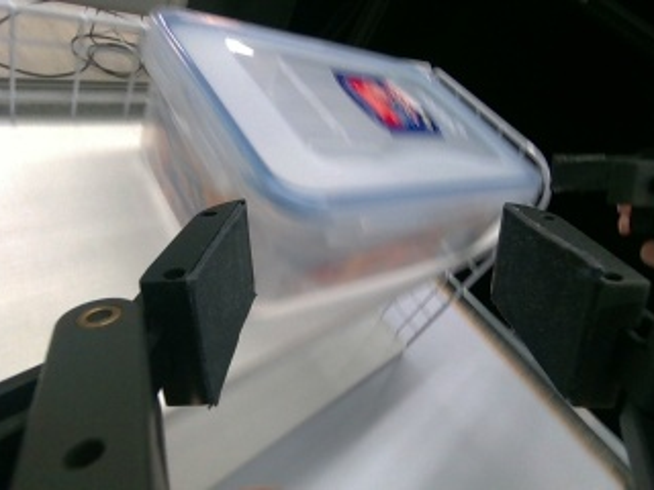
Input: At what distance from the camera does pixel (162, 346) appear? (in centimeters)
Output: approx. 7.4 cm
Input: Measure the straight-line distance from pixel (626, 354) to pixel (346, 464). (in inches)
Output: approx. 13.8 in
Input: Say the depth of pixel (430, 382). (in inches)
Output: approx. 18.8 in
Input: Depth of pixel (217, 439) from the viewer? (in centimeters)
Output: approx. 33.7 cm
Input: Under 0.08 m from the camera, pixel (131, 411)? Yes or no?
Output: yes
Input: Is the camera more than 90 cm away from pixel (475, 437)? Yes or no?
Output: no
